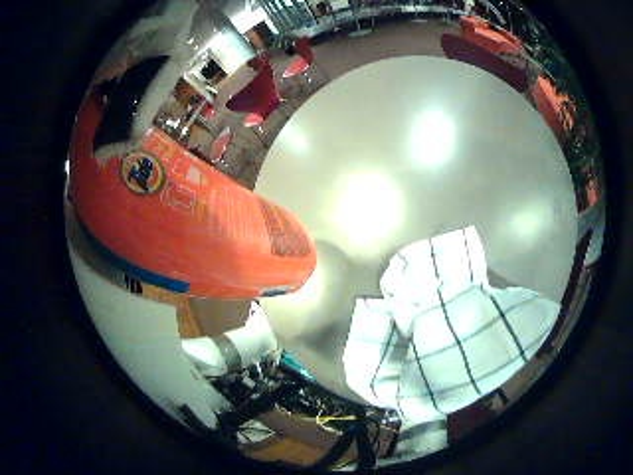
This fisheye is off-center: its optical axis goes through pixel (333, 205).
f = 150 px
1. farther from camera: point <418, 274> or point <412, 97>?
Point <412, 97>, it's more distant.
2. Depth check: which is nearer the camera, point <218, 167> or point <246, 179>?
Point <246, 179>.
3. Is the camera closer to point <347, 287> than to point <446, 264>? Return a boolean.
False
